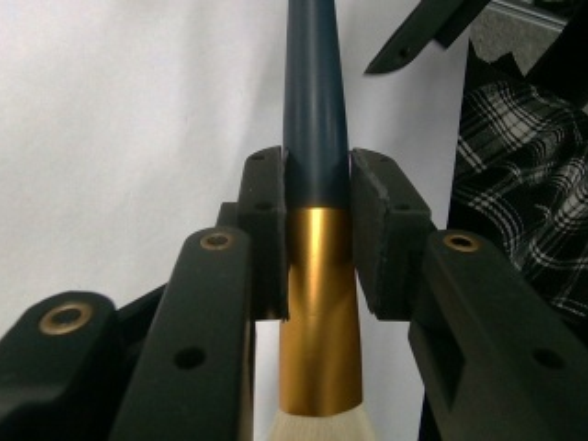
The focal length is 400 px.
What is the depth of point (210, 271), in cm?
6.4
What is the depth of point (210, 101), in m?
0.186
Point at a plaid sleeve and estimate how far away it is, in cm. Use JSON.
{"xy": [568, 179], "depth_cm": 22.9}
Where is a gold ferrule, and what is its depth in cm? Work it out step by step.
Location: (318, 329)
Edges: (320, 208), (320, 416)
Size in the image = 416 − 208 = 208 px
Physical size ≈ 4.4 cm
Distance = focal length × physical size / size in the image = 400 × 4.4 / 208 = 8.5 cm
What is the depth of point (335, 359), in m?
0.088
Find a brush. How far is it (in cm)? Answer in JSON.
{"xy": [322, 414], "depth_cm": 8.4}
